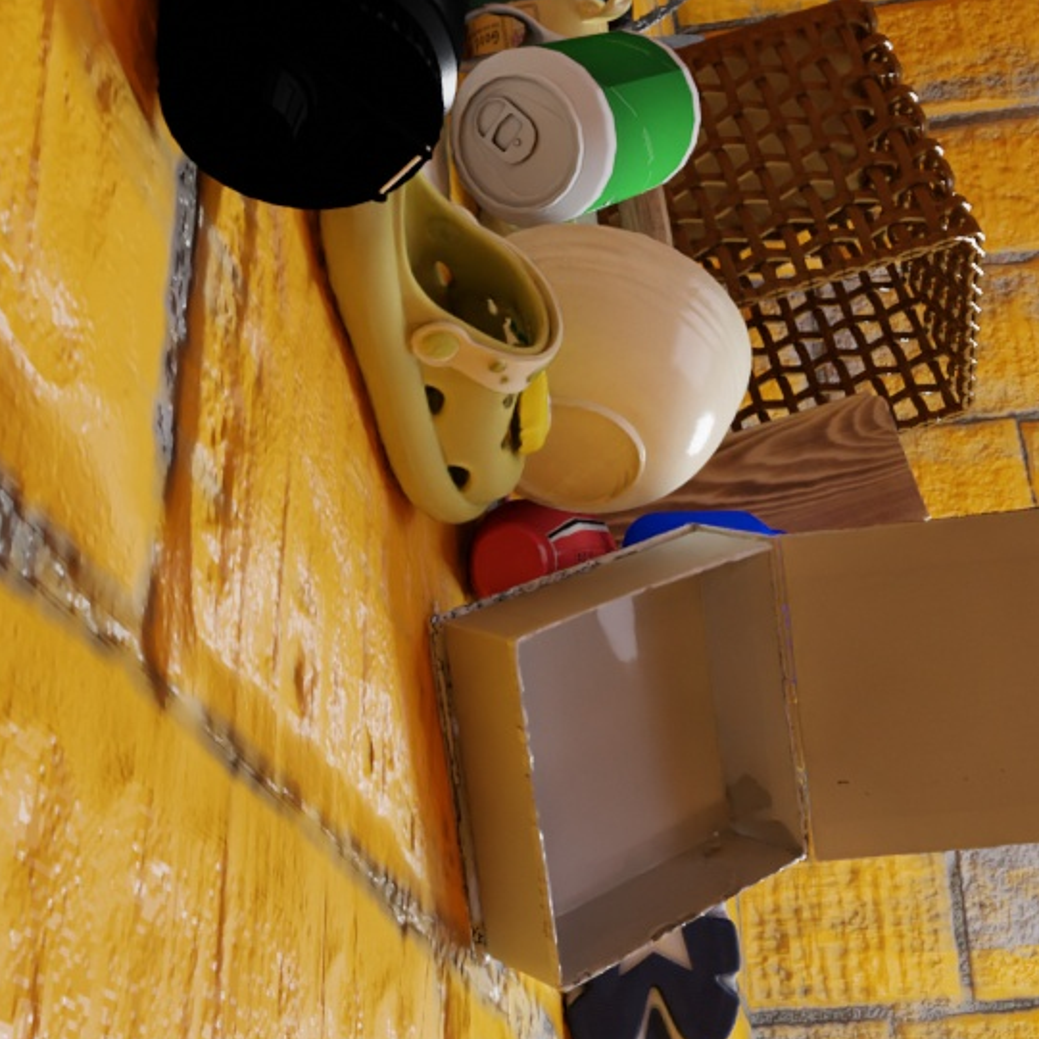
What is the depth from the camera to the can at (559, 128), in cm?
89.7
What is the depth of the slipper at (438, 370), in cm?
70.3
